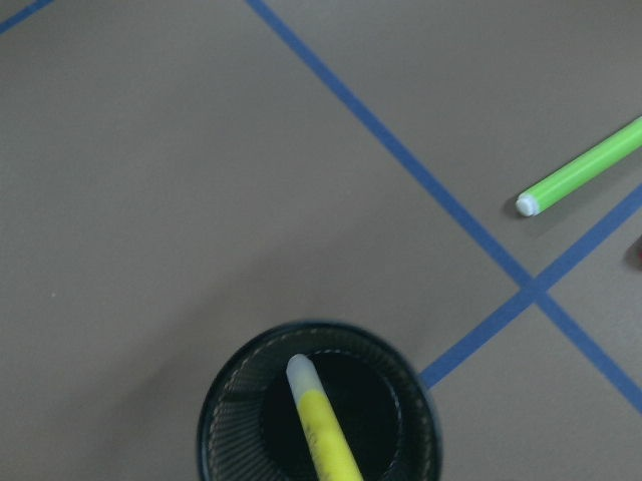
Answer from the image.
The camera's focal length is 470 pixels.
how far point <122, 19> from point <370, 292>
Report lengths in cm. Leave out the unit.
28.1
What is the distance between the camera and point <169, 285>? Report lengths in cm. Leave out the unit.
29.2
Along the viewing direction, how far away is point <492, 264>? Report lengths in cm. Leave out the unit.
28.1
Find the depth of point <353, 276>. Report lengths in cm. Leave out the unit.
28.5
How far does the camera sit from point <421, 341>? Report lengths in cm. Leave out the unit.
27.1
If I'm looking through this camera, how far away is point <122, 19>? Report lengths in cm. Leave out the unit.
35.6
